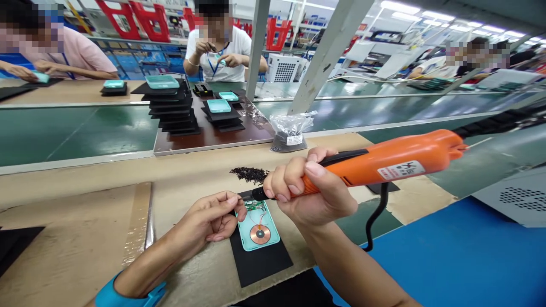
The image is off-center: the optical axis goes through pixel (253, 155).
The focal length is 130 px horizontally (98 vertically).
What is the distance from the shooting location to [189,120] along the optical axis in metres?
0.419

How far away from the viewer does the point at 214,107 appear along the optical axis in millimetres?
466

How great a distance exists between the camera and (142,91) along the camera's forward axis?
0.320 meters

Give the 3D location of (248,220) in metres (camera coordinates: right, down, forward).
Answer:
(-0.011, 0.182, 0.282)

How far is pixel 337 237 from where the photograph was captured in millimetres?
173

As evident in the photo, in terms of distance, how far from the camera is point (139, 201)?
0.294 meters

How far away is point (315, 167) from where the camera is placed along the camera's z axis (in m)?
0.124

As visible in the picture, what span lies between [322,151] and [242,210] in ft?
0.620

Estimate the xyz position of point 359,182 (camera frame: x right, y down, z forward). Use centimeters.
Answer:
(10.1, 3.4, 12.7)

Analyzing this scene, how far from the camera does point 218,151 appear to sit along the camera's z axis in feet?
1.455

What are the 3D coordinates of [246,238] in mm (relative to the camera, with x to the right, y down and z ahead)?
(-13, 212, 257)

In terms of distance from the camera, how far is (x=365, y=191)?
0.382 m

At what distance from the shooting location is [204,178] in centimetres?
35.6

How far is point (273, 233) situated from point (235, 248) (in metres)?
0.079
